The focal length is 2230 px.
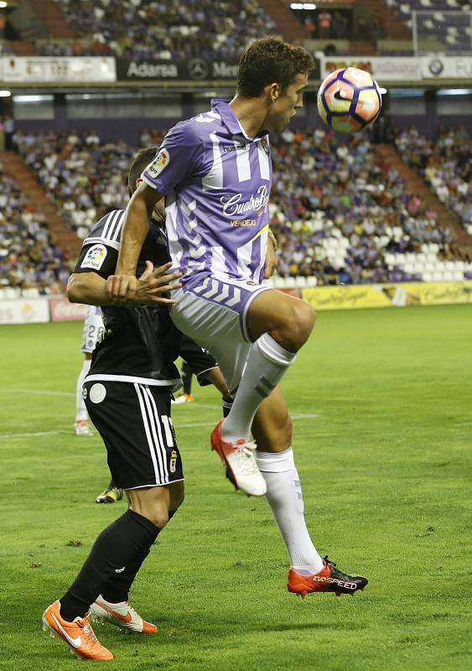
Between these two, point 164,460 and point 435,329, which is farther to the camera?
point 435,329

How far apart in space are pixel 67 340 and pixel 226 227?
45.6 metres

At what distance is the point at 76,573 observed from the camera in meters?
12.4

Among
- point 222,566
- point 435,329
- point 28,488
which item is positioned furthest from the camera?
point 435,329

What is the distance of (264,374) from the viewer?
916 centimetres

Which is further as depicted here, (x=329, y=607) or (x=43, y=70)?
(x=43, y=70)

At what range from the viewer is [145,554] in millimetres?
9703

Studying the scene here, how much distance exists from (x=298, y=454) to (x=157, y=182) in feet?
40.2

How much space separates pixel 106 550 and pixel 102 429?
0.56m

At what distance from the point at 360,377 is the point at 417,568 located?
23.0m

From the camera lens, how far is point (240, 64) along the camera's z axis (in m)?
9.69

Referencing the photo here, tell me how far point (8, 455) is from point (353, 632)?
13044 mm

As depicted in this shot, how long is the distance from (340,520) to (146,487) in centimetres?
555

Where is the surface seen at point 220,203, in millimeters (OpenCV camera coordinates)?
(-63, -550, 9312)

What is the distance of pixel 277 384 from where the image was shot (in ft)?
30.5

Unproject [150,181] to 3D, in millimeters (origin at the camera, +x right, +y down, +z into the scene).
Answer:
(-351, -632, 9180)

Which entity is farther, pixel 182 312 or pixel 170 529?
pixel 170 529

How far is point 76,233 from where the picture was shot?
79812 millimetres

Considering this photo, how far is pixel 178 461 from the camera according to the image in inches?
384

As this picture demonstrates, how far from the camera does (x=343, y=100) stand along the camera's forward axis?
12.6m

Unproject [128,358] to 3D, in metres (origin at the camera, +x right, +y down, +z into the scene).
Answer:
(-0.47, 0.10, 9.73)

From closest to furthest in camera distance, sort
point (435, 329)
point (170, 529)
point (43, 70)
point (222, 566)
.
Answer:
point (222, 566) → point (170, 529) → point (435, 329) → point (43, 70)

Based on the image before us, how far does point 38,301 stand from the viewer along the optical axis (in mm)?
69250
